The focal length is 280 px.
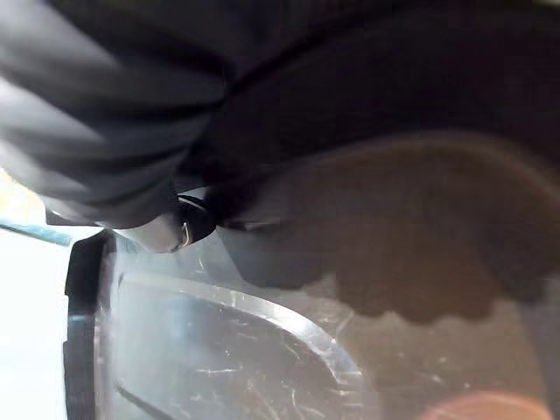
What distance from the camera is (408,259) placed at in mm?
84

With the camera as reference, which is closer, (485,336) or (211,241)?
(485,336)

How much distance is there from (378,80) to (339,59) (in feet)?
0.04

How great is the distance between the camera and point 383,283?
88mm

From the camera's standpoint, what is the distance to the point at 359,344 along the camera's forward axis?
0.310 ft

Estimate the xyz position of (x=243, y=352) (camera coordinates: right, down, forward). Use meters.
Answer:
(-0.010, 0.057, 0.123)

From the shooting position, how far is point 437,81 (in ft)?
0.23

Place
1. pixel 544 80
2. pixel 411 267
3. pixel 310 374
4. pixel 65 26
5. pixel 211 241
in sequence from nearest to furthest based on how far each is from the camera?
pixel 65 26 < pixel 544 80 < pixel 411 267 < pixel 310 374 < pixel 211 241

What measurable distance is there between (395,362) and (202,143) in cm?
10.2

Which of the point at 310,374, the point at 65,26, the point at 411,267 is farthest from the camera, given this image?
the point at 310,374

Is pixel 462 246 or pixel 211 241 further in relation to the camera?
pixel 211 241

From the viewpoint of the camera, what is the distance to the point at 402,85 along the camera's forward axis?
75mm

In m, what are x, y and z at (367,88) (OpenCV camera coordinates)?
(0.028, -0.038, 0.078)

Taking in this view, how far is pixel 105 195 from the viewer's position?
0.07 m

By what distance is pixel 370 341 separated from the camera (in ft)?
0.30

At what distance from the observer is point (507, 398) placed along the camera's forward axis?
73 millimetres

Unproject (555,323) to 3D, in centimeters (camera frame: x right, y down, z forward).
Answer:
(7.3, 2.5, 6.8)

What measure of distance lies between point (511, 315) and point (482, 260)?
16mm

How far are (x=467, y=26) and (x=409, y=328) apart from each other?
8.1cm

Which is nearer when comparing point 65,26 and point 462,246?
point 65,26

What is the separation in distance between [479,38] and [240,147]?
0.244 ft

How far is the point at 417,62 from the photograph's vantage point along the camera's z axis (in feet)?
0.23

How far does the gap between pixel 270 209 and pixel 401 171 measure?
0.05 metres
